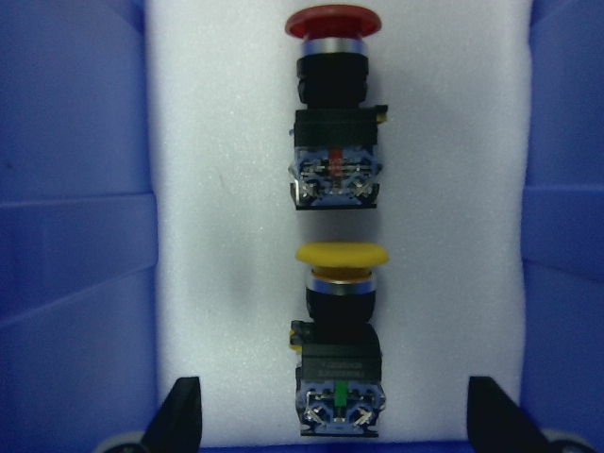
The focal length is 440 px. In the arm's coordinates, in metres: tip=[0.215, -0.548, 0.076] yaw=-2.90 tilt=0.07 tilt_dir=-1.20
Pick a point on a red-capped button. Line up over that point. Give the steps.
Red-capped button: at (326, 21)
Where the gripper would land: (336, 371)
Error right in the image ≈ -0.001 m
Error up in the image ≈ 0.134 m
Image right, in the arm's axes = (cos(yaw), sin(yaw)) = (cos(-2.90), sin(-2.90)) = (-0.971, -0.239)
Image up, in the arm's axes = (-sin(yaw), cos(yaw)) = (0.239, -0.971)
Move = error right * image right + error up * image up = -0.001 * (-0.971, -0.239) + 0.134 * (0.239, -0.971) = (0.033, -0.130) m
New position = tip + move = (0.215, -0.548) + (0.033, -0.130) = (0.248, -0.678) m
Length of the move = sqrt(0.033^2 + (-0.130)^2) = 0.134 m
Lined up before moving (within 0.02 m)? 0.134 >= 0.02, so no
